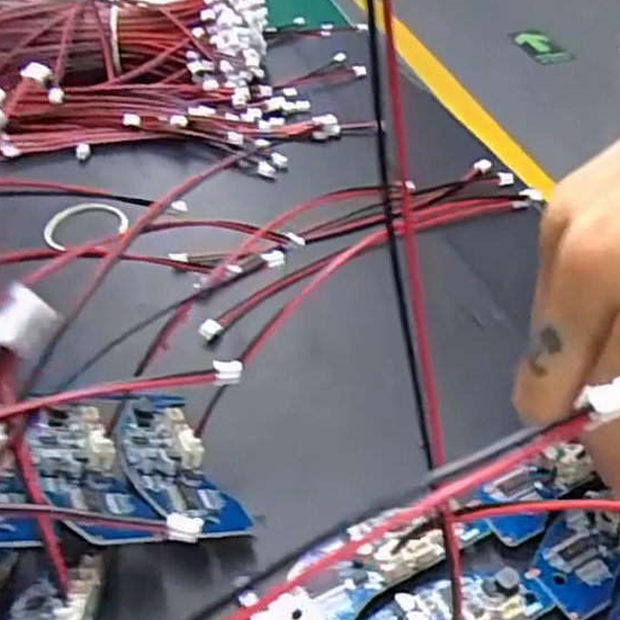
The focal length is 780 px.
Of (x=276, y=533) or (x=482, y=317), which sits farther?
(x=482, y=317)

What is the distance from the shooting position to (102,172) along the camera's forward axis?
16.11 inches

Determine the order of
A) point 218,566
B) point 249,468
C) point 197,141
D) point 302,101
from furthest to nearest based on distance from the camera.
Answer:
point 302,101 > point 197,141 > point 249,468 > point 218,566

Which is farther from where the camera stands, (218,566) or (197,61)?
(197,61)

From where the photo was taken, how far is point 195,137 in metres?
0.414

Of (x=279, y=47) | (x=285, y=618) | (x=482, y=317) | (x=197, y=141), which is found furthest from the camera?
(x=279, y=47)

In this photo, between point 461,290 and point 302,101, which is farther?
point 302,101

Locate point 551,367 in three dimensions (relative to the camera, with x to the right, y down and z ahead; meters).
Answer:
(0.058, 0.014, 0.182)

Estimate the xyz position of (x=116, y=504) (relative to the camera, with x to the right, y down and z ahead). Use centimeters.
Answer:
(-5.1, 5.2, 20.9)

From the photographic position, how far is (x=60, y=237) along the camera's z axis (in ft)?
1.169

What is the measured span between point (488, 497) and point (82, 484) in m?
0.114

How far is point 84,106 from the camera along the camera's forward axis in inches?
16.72

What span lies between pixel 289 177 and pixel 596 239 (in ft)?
0.812

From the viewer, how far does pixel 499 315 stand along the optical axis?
0.305m

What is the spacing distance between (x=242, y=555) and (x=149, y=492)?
0.104 feet

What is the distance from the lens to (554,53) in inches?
105.01

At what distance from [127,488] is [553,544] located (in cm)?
11.8

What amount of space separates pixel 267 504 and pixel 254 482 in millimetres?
10

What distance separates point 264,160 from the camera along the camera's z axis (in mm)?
397

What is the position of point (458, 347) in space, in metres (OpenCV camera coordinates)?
(0.057, 0.014, 0.295)

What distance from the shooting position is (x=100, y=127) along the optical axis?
42.1cm

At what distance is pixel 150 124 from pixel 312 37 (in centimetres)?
18.1

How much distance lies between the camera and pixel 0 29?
45.8 centimetres
